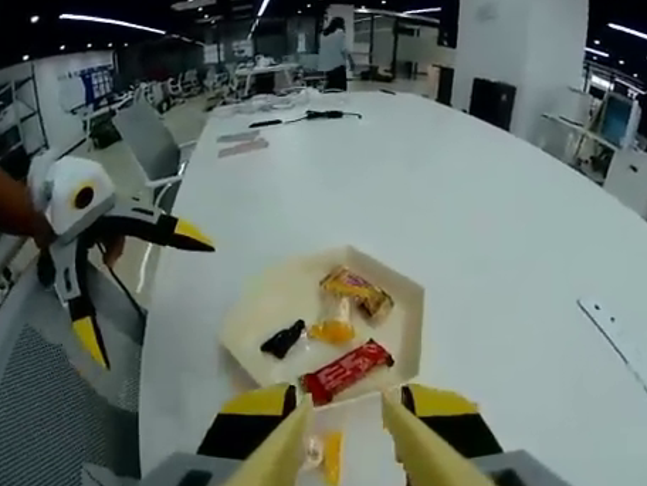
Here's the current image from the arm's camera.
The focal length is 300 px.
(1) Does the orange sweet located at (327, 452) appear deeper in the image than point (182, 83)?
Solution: No
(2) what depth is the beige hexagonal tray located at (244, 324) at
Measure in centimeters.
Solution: 31.1 centimeters
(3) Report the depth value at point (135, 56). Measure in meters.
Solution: 4.747 meters
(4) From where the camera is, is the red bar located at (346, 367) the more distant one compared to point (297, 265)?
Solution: No
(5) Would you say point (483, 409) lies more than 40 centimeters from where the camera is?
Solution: No
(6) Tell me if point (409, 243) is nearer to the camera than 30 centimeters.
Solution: No
